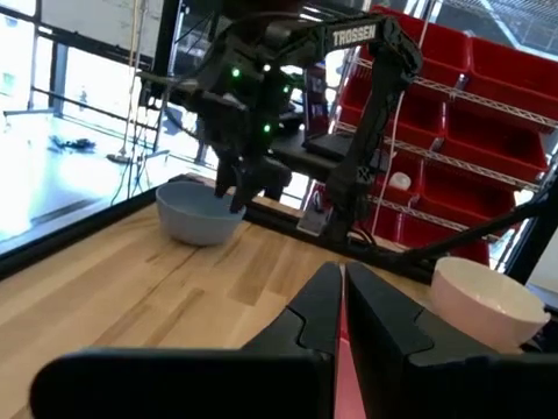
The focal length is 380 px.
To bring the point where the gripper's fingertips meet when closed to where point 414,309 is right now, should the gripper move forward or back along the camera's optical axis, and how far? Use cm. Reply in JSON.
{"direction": "back", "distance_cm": 3.6}

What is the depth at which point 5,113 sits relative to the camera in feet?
10.40

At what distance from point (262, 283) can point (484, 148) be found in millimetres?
1953

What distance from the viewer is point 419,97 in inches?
82.69

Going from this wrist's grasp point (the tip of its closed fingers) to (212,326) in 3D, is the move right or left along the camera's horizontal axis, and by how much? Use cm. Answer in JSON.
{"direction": "left", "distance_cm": 9.8}

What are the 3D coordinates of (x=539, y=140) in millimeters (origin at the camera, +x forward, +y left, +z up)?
(2043, -1486, 394)

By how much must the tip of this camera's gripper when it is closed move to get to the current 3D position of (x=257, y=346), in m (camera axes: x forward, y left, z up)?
(-0.049, 0.020, -0.001)

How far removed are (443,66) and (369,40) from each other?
1.58m

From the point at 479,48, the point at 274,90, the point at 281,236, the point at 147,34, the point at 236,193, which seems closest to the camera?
the point at 274,90

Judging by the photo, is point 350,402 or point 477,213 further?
point 477,213

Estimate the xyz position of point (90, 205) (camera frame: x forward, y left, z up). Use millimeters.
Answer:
(2312, 1125, 23)

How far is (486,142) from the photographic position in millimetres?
2092

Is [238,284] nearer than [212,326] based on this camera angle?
No

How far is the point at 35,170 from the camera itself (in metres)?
2.51

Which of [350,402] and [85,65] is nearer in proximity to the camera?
[350,402]

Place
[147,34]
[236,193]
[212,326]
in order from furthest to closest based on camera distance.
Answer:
[147,34], [236,193], [212,326]

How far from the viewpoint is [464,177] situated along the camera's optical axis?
2178 mm

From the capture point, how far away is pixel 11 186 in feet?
7.35

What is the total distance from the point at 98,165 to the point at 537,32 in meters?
3.07

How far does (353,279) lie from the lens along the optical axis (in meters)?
0.09

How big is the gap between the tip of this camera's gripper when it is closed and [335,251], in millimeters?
686

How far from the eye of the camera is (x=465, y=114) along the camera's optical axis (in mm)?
2125

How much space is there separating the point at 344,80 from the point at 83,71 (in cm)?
231.7

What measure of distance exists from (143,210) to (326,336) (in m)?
0.69

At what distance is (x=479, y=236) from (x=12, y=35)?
379.3 centimetres

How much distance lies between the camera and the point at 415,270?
0.77m

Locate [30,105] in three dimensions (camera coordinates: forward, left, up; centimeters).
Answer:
(331.4, 210.5, 88.5)
